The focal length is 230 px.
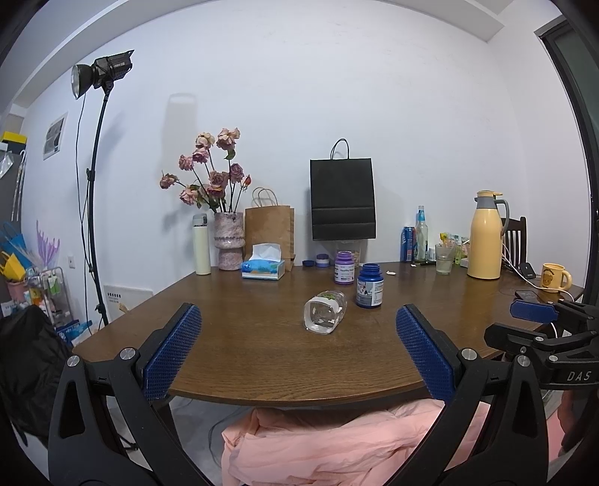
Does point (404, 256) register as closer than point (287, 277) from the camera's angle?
No

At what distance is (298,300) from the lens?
58.0 cm

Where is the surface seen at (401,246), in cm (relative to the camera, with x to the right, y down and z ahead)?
(49.1, 4.4, 101.5)

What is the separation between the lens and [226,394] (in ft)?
0.75

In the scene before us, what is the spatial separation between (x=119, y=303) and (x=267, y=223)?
3.474 ft

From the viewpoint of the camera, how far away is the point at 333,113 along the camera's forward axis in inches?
38.11

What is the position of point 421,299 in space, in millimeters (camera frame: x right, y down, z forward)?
(324, 162, 528)

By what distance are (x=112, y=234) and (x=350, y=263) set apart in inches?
49.49

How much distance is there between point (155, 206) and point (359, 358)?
3.641 ft

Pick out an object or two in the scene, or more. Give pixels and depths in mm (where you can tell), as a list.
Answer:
- tissue box [263, 265]: 774 mm
- brown wooden table [243, 337]: 384 mm
- clear patterned plastic cup [325, 312]

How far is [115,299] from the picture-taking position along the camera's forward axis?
3.386 feet

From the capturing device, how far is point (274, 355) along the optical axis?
12.92 inches

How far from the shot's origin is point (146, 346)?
6.7 centimetres

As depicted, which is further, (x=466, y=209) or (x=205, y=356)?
(x=466, y=209)

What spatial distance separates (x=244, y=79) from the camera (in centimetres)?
94.5

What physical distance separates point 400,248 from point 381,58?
1061 millimetres

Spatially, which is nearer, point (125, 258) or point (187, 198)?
point (187, 198)

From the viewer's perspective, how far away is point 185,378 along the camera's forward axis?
0.806ft
